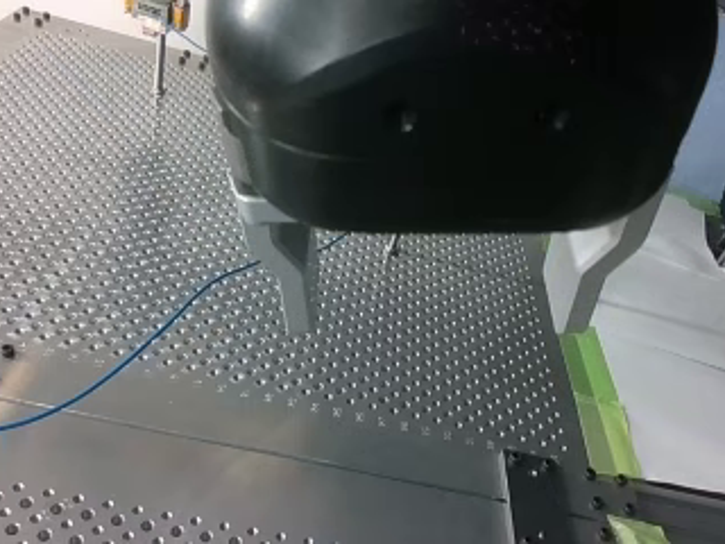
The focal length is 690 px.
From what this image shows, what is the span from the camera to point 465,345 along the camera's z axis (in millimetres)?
698

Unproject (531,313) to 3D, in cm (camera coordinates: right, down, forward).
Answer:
(19.1, 4.7, 77.2)

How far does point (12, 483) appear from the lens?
46.8cm

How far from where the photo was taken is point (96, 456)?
0.500m

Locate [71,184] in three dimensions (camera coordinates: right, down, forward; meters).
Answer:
(-0.310, -0.093, 0.749)

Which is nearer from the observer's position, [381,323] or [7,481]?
[7,481]

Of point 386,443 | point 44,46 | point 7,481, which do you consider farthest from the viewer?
point 44,46

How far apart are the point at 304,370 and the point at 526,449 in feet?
0.691

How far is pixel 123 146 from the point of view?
834 mm

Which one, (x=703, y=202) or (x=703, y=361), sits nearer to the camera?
(x=703, y=361)

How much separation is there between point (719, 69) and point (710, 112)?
0.115 meters

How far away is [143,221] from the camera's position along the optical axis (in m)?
0.730

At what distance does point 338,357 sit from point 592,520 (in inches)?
10.24

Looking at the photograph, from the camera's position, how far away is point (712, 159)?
1.262 metres

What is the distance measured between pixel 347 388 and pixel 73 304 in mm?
251

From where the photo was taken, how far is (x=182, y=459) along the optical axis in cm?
51.5

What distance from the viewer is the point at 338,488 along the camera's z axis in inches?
20.74

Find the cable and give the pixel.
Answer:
[121, 366]
